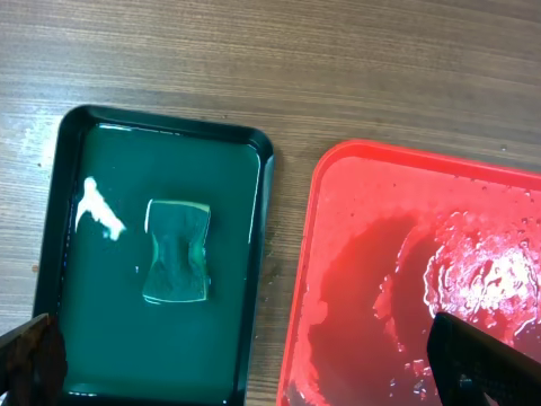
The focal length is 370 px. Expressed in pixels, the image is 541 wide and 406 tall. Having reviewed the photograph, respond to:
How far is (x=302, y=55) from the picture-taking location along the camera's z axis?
37.5 centimetres

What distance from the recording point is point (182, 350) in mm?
343

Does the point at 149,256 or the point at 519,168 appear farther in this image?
the point at 519,168

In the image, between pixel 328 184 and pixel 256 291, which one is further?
pixel 328 184

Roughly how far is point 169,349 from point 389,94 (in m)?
0.337

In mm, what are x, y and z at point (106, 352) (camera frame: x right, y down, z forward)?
(-154, 140, 332)

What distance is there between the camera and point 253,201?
35.7 cm

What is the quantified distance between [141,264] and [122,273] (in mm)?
20

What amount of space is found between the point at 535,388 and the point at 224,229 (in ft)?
0.991

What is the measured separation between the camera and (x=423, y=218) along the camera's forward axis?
0.384 metres

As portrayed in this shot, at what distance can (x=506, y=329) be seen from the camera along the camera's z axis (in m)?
0.394

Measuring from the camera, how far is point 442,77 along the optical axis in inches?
15.59

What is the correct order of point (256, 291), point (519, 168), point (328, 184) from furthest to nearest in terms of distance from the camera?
point (519, 168) → point (328, 184) → point (256, 291)

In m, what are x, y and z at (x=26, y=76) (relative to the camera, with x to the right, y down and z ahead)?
(-0.234, -0.122, 0.334)

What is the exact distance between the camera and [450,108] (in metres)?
0.396

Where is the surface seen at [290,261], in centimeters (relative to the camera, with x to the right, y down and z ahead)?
(1.9, 5.8, 36.5)

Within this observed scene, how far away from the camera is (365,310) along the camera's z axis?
37.2 cm

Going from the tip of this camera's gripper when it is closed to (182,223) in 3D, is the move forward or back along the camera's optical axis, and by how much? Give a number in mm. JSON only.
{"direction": "forward", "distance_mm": 228}

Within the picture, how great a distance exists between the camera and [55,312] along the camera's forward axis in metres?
0.322

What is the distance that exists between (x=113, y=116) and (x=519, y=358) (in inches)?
13.46

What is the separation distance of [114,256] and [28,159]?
0.123 meters

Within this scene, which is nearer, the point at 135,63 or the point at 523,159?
the point at 135,63

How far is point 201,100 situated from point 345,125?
0.148m

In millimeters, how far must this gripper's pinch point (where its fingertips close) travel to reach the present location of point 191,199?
266

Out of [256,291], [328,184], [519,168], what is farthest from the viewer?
[519,168]

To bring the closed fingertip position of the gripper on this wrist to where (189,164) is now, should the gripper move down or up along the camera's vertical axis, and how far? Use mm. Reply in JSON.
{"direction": "up", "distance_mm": 71}

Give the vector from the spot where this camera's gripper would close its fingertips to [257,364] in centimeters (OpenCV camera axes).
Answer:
(-0.6, 12.5, 26.2)
